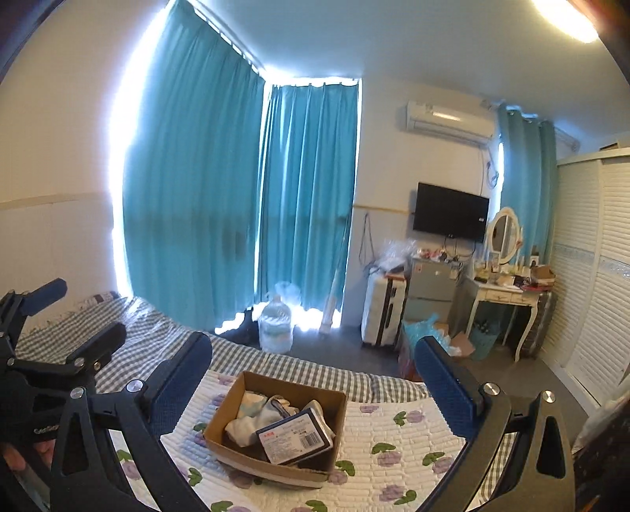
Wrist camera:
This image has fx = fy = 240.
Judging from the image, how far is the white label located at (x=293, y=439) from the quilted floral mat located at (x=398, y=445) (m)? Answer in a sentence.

That's roughly 0.24 m.

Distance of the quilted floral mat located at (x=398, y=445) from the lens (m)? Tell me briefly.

Looks like 0.38 m.

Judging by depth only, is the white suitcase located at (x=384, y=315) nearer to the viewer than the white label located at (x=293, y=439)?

No

